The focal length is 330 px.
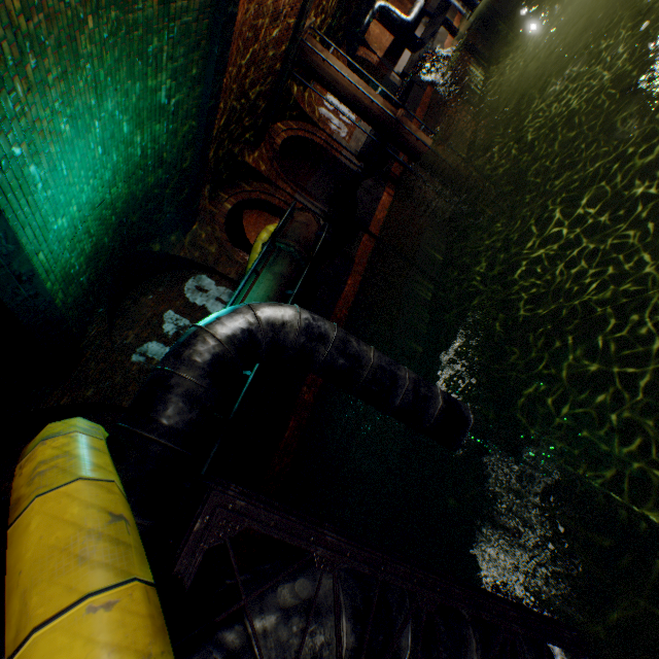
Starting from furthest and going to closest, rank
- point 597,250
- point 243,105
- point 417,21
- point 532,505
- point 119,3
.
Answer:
point 417,21 → point 243,105 → point 597,250 → point 532,505 → point 119,3

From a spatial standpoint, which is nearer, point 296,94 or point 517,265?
point 517,265

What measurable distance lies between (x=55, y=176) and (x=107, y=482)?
472 centimetres

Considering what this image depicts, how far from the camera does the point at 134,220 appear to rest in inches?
295

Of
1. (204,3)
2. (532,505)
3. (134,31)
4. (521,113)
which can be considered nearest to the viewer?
(134,31)

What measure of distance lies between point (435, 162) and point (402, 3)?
23.6m

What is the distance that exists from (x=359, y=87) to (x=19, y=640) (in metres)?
14.8

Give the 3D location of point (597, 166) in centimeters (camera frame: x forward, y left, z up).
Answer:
(1032, -840, 511)

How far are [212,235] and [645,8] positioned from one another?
1785cm

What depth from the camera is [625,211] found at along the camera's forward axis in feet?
28.5

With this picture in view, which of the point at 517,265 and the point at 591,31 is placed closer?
the point at 517,265

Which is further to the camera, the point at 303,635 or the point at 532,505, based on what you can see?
the point at 532,505

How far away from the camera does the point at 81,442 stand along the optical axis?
1734 millimetres

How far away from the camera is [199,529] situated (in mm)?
1469

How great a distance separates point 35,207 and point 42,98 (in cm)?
128

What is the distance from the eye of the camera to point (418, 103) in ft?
57.2

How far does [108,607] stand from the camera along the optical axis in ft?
3.57

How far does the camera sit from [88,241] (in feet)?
19.9

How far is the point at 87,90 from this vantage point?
4.19 meters

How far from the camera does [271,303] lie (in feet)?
11.0

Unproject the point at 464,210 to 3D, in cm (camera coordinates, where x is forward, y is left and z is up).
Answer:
(1523, -626, 550)

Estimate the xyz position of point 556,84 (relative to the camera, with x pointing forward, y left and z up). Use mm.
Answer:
(15492, -10675, 11498)

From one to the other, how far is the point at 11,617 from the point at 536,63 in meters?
27.3
